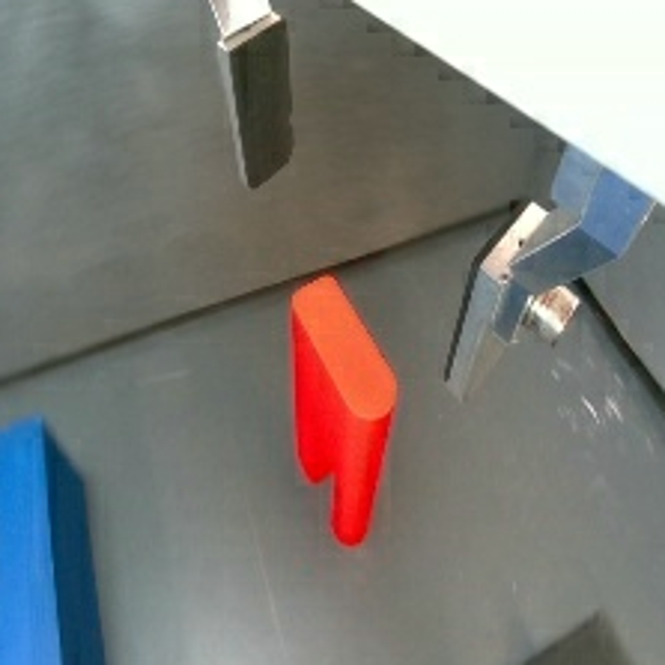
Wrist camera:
the point at (195, 323) depth (from camera) (centimeters):
30.2
farthest of the point at (186, 660) and the point at (293, 493):
point at (293, 493)
the point at (365, 612) camera range (centimeters):
22.5
